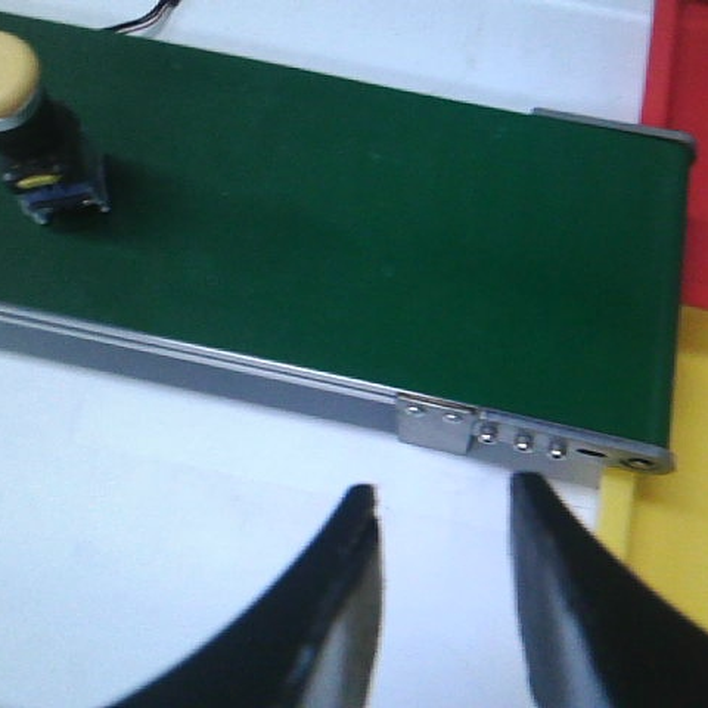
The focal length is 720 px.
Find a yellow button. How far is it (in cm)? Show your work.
Location: (5, 65)
Opposite edges: (5, 33), (5, 117)
Size in the image = 117 - 33 = 84 px
Physical size ≈ 3.1 cm
Distance = focal length × physical size / size in the image = 720 × 3.1 / 84 = 26.6 cm
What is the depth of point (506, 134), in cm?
34.0
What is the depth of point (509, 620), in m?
0.32
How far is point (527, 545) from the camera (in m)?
0.09
